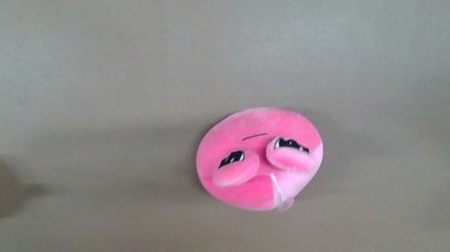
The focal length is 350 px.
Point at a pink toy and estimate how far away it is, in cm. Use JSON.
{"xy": [258, 156], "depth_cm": 44.2}
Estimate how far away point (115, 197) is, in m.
0.638
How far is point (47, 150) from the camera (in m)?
0.631
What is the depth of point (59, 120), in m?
0.618
